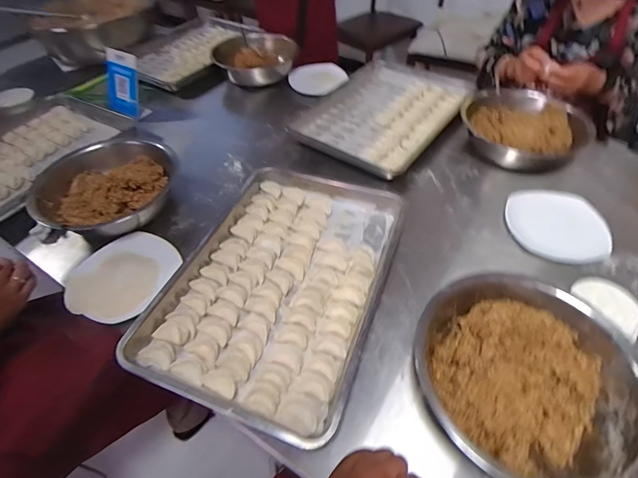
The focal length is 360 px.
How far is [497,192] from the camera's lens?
2.985ft

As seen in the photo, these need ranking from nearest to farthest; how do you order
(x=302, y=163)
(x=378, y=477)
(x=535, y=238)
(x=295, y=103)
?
(x=378, y=477), (x=535, y=238), (x=302, y=163), (x=295, y=103)

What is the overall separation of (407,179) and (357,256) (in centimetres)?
29.6

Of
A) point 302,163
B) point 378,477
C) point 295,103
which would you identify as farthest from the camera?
point 295,103

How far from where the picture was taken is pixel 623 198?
826 millimetres

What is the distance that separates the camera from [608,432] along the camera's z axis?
46.1 centimetres

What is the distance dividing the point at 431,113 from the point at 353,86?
0.26 metres

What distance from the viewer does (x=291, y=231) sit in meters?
0.73

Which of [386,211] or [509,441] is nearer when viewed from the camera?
[509,441]

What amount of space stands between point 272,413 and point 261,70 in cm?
102.7

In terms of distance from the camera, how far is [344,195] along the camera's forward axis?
802 millimetres

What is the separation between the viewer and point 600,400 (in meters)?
0.49

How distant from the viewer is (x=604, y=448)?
17.77 inches

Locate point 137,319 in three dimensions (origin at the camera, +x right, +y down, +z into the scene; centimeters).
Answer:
(-29.3, 13.0, 58.8)

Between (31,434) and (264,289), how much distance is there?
1.494 ft

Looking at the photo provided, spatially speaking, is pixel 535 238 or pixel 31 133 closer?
pixel 535 238

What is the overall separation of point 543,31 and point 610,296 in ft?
2.60

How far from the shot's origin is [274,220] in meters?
0.75

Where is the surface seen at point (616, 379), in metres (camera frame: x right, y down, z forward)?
(0.402, 0.190, 0.491)

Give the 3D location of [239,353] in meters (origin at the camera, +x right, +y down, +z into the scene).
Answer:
(-0.123, 0.178, 0.563)

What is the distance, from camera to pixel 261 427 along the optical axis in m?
0.48

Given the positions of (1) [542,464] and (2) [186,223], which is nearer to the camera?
(1) [542,464]

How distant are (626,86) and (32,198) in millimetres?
1462
